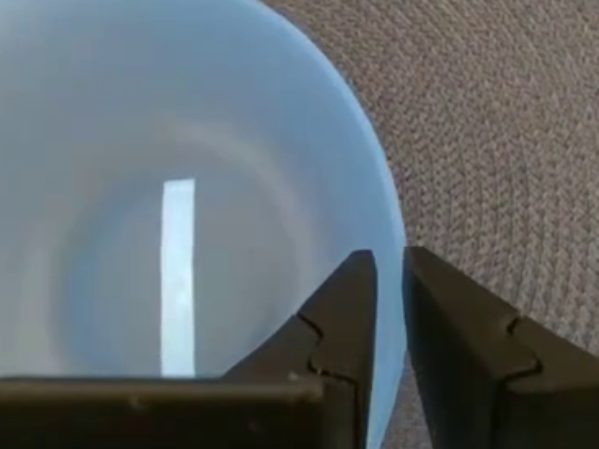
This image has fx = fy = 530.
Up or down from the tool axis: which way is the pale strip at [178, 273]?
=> down
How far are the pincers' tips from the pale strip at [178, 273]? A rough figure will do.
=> 10 centimeters
